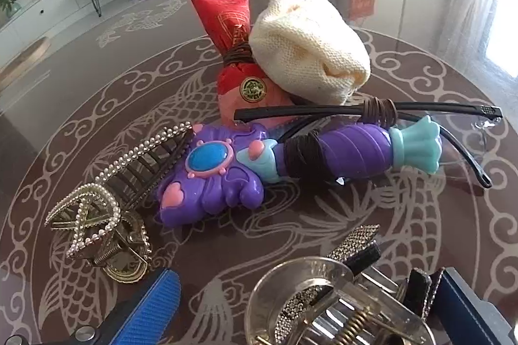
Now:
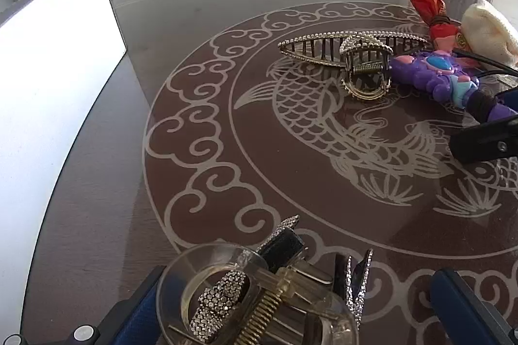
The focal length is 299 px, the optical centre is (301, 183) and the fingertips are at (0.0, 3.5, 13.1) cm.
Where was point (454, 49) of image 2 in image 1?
[238, 113]
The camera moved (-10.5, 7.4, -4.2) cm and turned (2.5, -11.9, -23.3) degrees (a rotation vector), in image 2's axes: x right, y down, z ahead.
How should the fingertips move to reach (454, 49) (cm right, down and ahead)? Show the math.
Match in image 1: (238, 113)
Lens distortion: too large to triangulate
Estimated depth ≈ 20.0 cm
Right of the camera ≈ 12.3 cm
Down from the camera ≈ -10.7 cm
From the fingertips = (right, down, depth) - fingertips = (12.3, -10.7, 20.0) - (0.0, 3.5, 13.1) = (12.3, -14.2, 6.9) cm
Between the fingers? no
